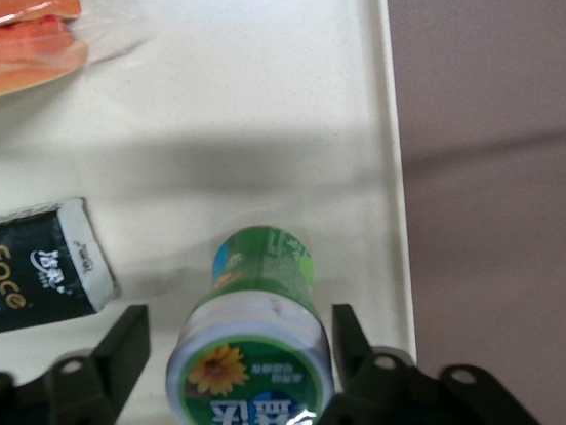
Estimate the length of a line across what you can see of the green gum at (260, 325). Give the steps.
Actual span ~ 4.5 cm
Opposite edges: (185, 325), (322, 325)
Span in pixels = 322 - 185 = 137 px
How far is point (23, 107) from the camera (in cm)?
18.7
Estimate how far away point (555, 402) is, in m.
0.222
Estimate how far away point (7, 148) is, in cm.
19.3
